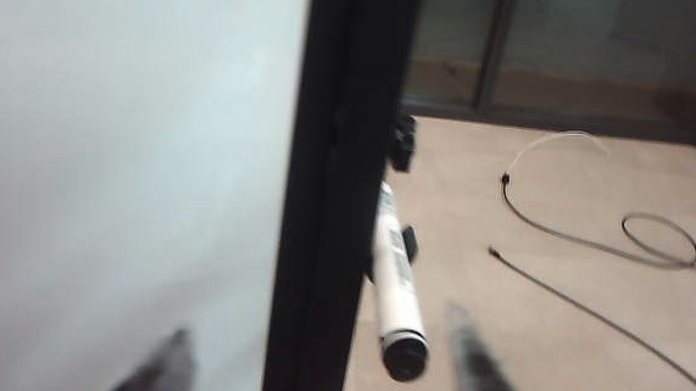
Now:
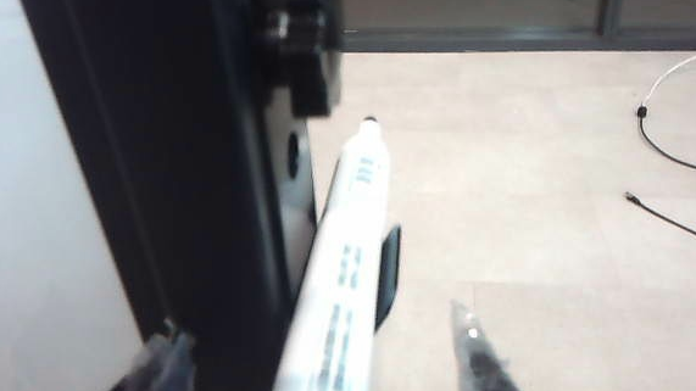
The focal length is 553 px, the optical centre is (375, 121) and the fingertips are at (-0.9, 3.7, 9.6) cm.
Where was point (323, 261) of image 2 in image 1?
[384, 235]
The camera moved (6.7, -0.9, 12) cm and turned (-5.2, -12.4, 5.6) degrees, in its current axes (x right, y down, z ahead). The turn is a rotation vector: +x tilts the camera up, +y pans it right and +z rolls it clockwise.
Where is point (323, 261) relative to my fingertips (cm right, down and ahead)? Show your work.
Match in image 1: (384, 235)
Lens distortion: small
With the camera's turn undone = (384, 235) rotated by (5.2, 12.4, -5.6) degrees = (514, 179)
Shift in x = 514 - 323 = 191 px
Pixels from centre = 514 - 375 = 139 px
Depth = (focal length × move right - pixels from centre × move ahead) / shift = (553 × 6.7 - 139 × 12) / 191 = (3705.1 - 1668) / 191 = 2037.1 / 191 = 10.7 cm
Right of the camera = (x - centre x) × depth / focal length = (323 - 375) × 10.7 / 553 = -1.0 cm
Down from the camera = (y - centre y) × depth / focal length = (261 - 121) × 10.7 / 553 = 2.7 cm
Offset = (right, down, depth) - fingertips = (-1.0, 2.7, 10.7) - (-0.9, 3.7, 9.6) = (-0.1, -1.0, 1.1) cm
Would closing now pinch that exact spot? maybe
